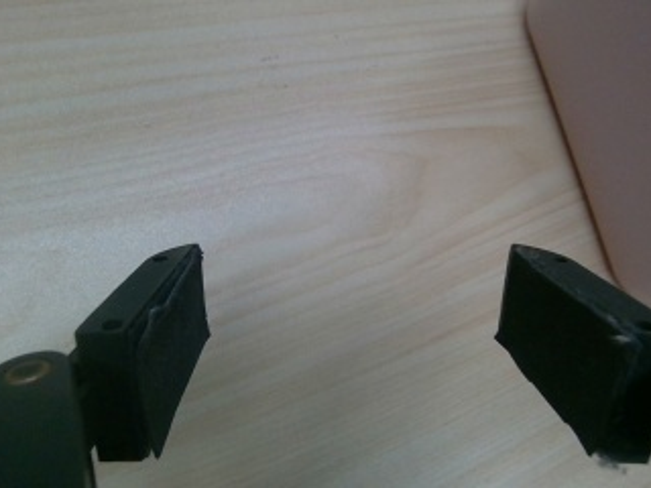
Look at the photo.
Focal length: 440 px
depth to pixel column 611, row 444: 0.071 meters
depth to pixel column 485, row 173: 0.177 meters
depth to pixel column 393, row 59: 0.170 meters
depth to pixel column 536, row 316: 0.087 meters
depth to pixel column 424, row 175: 0.167 meters
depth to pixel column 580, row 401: 0.076 meters
